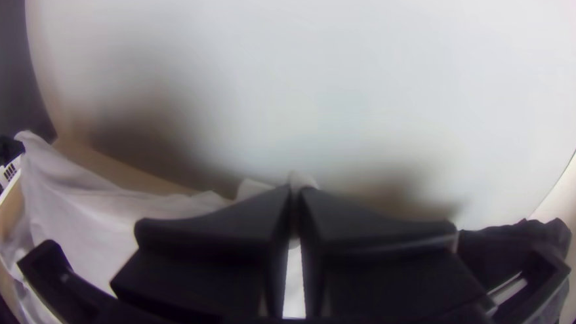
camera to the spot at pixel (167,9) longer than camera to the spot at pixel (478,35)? yes
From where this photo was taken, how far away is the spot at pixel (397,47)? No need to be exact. about 9 in
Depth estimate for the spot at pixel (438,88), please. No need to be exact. about 10 in
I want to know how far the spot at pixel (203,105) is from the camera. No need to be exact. about 15 in
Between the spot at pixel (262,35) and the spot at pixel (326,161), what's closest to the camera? the spot at pixel (262,35)
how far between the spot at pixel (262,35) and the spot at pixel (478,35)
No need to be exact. about 12 in
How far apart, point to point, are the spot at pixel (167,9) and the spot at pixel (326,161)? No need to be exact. about 15 in
